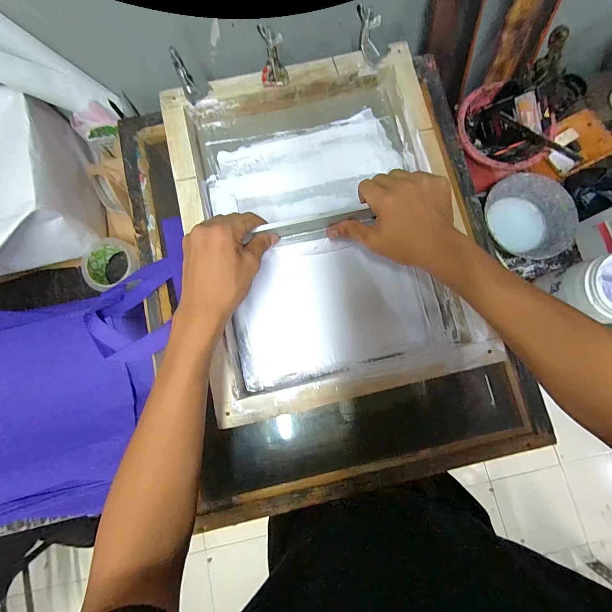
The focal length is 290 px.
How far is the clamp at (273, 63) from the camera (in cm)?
39.2
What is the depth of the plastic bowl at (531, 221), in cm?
55.7
